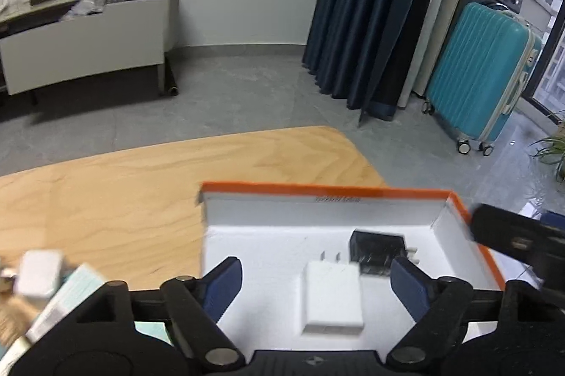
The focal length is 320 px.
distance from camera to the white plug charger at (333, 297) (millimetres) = 191
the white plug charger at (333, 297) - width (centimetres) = 4
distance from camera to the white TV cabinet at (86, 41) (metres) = 0.66
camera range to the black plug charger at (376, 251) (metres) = 0.23
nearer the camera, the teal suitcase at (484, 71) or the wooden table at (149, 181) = wooden table
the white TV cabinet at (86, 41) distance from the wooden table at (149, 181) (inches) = 31
